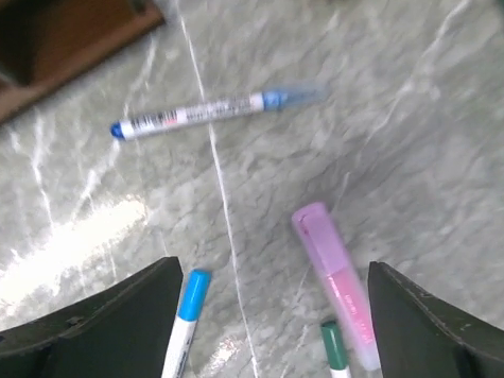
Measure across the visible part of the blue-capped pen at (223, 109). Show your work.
Physical size ≈ 13.6 cm
Edge pixels: (112, 132), (325, 89)
Size in pixels = √((325 - 112)² + (132 - 89)²) = 217 px
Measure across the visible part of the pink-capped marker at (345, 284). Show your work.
Physical size ≈ 2.4 cm
Edge pixels: (326, 294), (358, 279)
Size in pixels = √((358 - 326)² + (294 - 279)²) = 35 px
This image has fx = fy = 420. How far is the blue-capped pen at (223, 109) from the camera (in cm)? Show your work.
Distance from the camera = focal length · physical size / size in pixels = 420 · 13.6 / 217 = 26.3 cm
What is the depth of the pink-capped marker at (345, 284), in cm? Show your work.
Distance from the camera = focal length · physical size / size in pixels = 420 · 2.4 / 35 = 28.8 cm
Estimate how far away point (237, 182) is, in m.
0.27
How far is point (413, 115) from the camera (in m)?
0.28
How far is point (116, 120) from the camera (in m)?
0.25
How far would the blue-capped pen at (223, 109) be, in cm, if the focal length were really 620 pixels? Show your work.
Distance from the camera = focal length · physical size / size in pixels = 620 · 13.6 / 217 = 38.9 cm
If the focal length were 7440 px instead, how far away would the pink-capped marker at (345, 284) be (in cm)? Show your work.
Distance from the camera = focal length · physical size / size in pixels = 7440 · 2.4 / 35 = 510.2 cm
